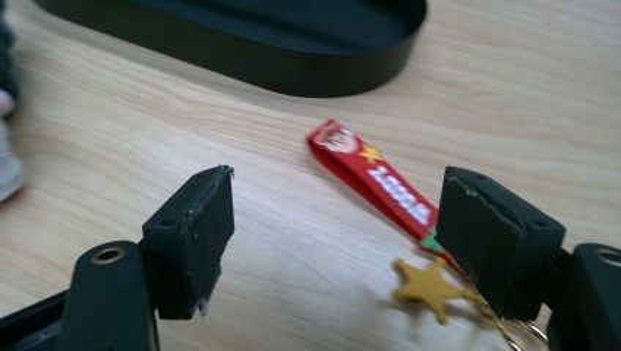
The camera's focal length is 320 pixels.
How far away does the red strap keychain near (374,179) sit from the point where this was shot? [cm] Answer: 14.3
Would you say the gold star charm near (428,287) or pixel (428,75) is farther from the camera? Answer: pixel (428,75)
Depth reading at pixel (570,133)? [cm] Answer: 19.3
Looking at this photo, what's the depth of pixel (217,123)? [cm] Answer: 16.7
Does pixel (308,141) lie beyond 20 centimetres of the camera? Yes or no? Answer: no
